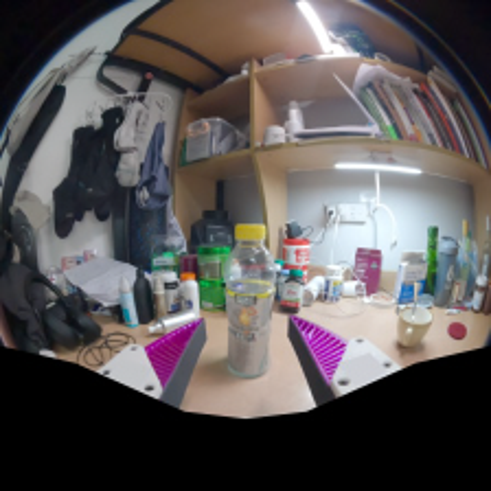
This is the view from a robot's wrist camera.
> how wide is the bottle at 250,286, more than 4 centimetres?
Yes.
